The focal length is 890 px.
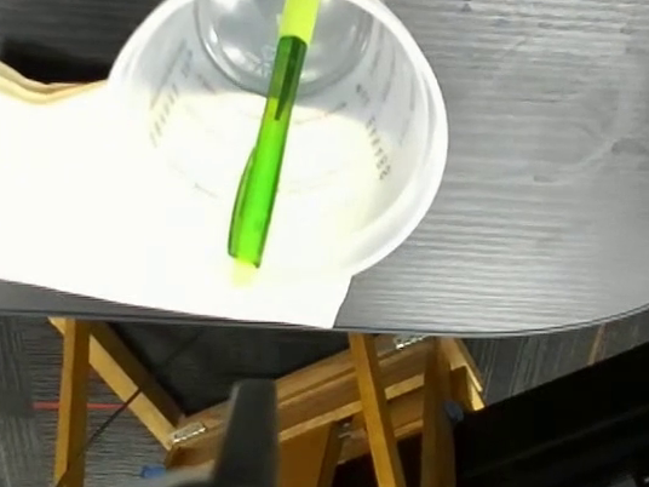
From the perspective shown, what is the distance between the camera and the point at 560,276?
406 mm

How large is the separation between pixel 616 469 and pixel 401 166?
89.9cm

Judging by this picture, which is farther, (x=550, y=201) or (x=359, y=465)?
(x=359, y=465)

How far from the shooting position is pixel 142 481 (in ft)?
5.559

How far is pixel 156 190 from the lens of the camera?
27.4 centimetres

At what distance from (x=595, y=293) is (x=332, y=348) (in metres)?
1.168

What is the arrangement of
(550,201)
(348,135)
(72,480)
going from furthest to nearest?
(72,480) > (550,201) > (348,135)

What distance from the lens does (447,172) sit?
378 mm

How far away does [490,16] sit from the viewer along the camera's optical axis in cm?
34.2

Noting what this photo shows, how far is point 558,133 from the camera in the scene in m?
0.366

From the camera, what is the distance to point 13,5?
0.341 metres

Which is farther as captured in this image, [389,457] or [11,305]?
[389,457]

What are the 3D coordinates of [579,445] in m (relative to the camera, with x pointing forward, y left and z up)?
(1.140, -0.335, -0.265)

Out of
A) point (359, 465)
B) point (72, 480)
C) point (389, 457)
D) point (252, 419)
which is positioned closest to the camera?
point (252, 419)

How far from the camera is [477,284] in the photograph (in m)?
0.408

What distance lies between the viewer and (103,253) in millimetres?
386

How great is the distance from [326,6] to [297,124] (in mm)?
44

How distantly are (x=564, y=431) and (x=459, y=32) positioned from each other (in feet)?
3.112

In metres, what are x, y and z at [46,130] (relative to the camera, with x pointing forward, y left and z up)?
(0.342, 0.104, 0.042)

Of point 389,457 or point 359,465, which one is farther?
point 359,465

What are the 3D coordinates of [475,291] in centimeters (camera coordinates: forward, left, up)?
(41.0, -7.0, -2.2)

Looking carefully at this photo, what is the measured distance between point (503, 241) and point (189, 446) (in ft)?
4.335

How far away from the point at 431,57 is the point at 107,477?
59.53 inches
